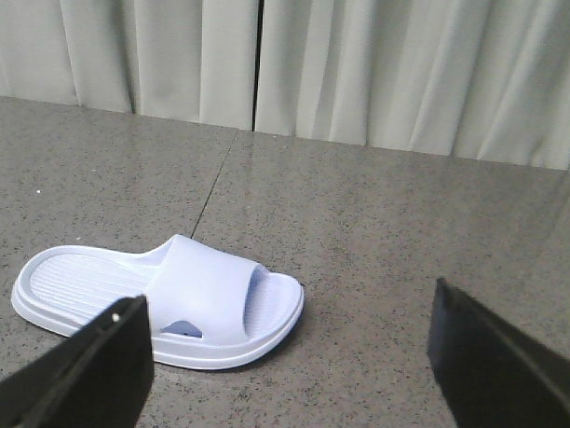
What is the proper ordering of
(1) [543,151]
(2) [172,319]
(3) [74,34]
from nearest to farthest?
(2) [172,319]
(3) [74,34]
(1) [543,151]

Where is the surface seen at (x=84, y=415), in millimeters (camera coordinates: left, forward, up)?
(36, 83, -36)

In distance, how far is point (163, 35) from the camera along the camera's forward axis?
684 millimetres

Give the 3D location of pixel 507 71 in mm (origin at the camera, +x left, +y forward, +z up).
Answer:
(-328, 682, 211)

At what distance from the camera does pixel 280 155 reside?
27.30 inches

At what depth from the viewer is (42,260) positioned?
15.82 inches

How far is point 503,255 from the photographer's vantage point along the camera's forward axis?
53.3cm

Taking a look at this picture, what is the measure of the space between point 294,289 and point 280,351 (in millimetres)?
52

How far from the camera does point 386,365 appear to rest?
384mm

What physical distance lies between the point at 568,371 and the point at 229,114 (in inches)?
27.77

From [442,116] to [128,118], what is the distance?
1.641ft

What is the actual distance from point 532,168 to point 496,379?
76.4cm

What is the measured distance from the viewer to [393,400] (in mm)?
358

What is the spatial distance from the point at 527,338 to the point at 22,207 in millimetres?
543

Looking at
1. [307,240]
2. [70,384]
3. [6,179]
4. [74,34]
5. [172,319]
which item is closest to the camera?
[70,384]

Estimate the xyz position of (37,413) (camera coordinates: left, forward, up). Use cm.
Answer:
(3.6, 6.8, -2.9)

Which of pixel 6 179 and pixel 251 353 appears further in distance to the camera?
pixel 6 179

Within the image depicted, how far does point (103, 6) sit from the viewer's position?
25.97 inches

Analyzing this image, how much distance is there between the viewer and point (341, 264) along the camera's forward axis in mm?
489

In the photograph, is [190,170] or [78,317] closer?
[78,317]

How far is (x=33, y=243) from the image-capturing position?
465 millimetres

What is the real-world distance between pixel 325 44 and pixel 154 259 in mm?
423

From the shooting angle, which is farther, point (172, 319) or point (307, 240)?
point (307, 240)
